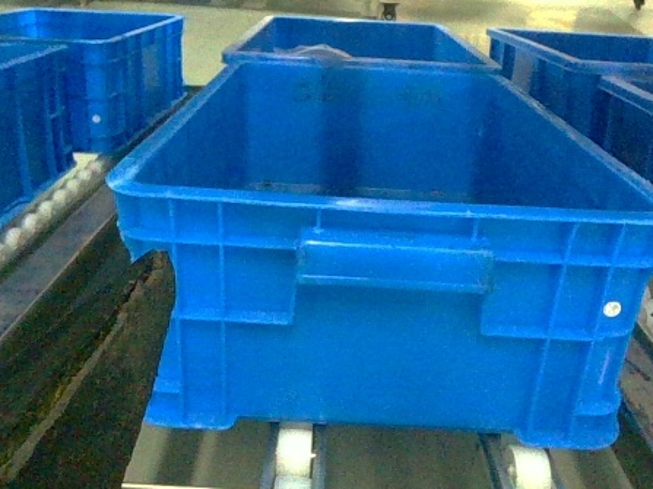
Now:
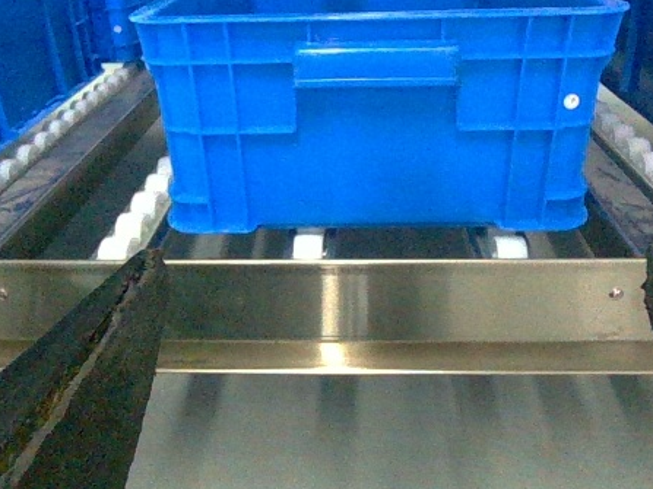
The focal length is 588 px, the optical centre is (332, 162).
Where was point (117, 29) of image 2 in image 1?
[96, 119]
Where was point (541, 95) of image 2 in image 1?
[579, 300]
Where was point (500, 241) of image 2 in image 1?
[519, 455]
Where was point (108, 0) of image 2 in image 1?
[90, 89]
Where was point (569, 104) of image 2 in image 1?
[609, 311]
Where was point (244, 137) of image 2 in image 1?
[230, 325]
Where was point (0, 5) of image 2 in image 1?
out of view
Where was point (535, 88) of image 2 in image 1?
[573, 292]
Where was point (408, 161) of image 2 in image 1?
[420, 361]
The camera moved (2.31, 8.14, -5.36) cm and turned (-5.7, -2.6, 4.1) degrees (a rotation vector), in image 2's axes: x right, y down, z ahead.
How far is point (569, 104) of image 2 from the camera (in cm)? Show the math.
In image 1: (609, 311)
Lens distortion: small
With the camera's turn undone = (609, 311) rotated by (5.7, 2.6, -4.1) degrees = (645, 232)
Disparity in y = 232 - 104 = 128 px
Pixels from centre = 232 - 162 = 70 px
Depth = (focal length * move down - pixels from centre * move ahead) / disparity = (588 * 8.14 - 70 * (-5.36)) / 128 = (4786.32 - (-375.2)) / 128 = 5161.52 / 128 = 40.3 cm
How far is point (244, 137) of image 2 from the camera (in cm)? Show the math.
In image 1: (230, 325)
Lens distortion: small
With the camera's turn undone = (230, 325) rotated by (5.7, 2.6, -4.1) degrees = (269, 268)
Disparity in y = 268 - 137 = 131 px
Pixels from centre = 268 - 162 = 106 px
Depth = (focal length * move down - pixels from centre * move ahead) / disparity = (588 * 8.14 - 106 * (-5.36)) / 131 = (4786.32 - (-568.16)) / 131 = 5354.48 / 131 = 40.9 cm
